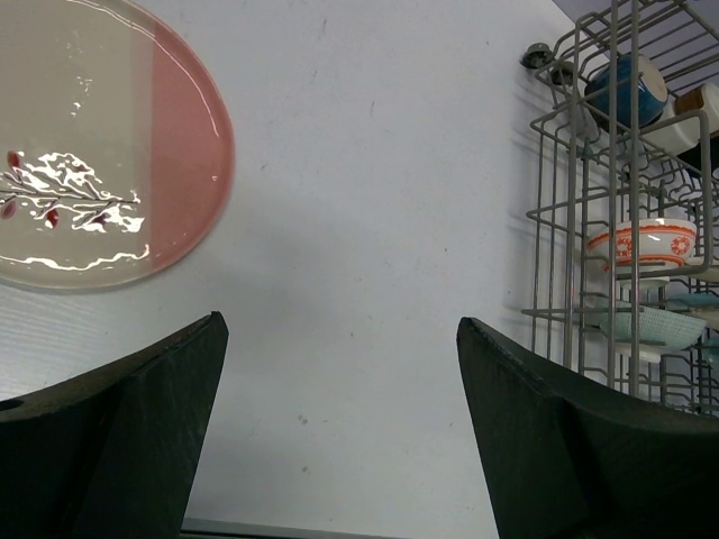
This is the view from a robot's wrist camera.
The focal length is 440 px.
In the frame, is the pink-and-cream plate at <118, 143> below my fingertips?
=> No.
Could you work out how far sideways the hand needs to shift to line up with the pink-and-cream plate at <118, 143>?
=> Left by 16.4 cm.
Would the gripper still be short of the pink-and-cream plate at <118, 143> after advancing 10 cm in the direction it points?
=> Yes.
